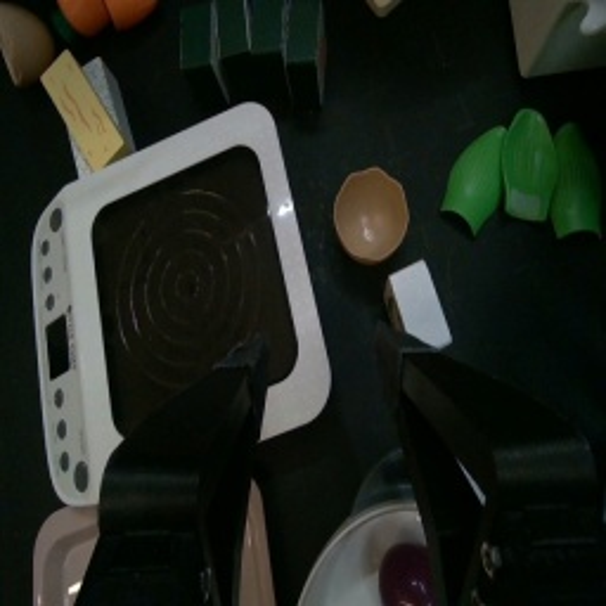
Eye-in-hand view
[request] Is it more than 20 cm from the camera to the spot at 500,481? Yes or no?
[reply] no
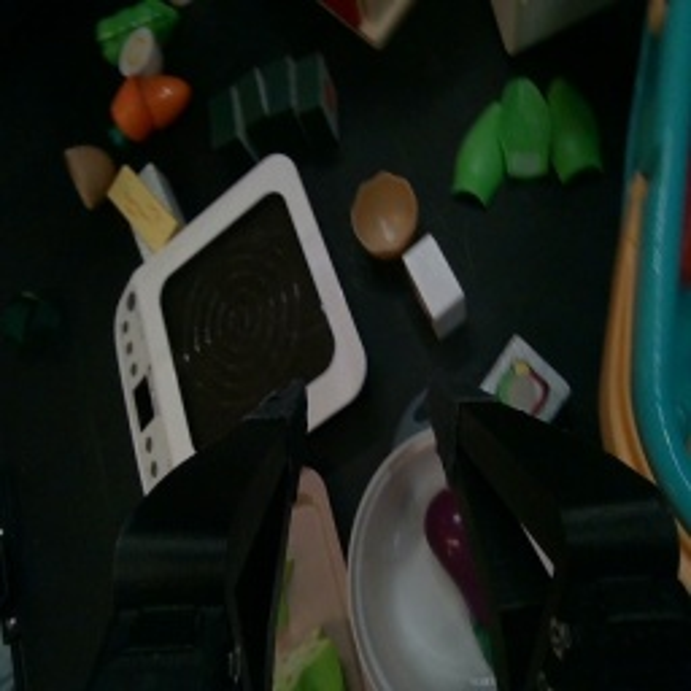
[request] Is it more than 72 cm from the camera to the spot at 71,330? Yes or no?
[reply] no
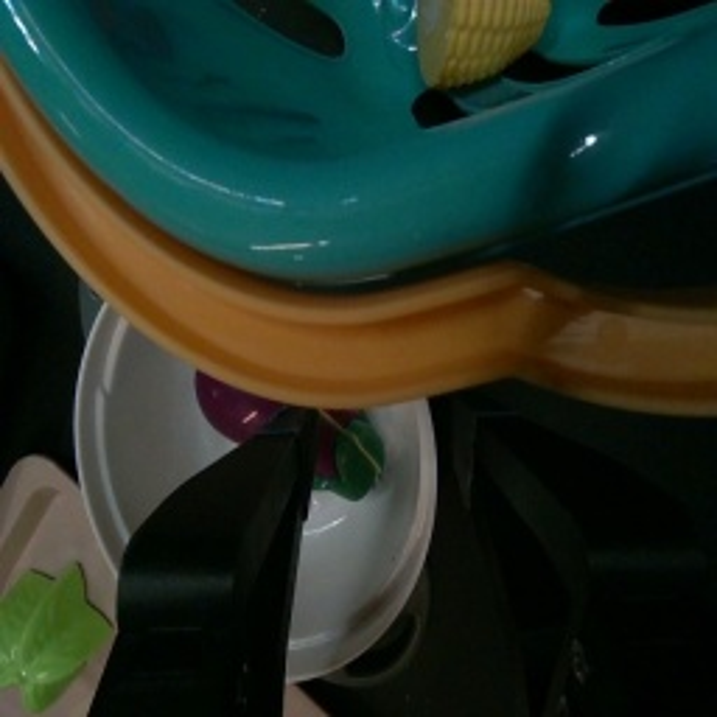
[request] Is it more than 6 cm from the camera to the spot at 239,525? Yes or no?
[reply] yes
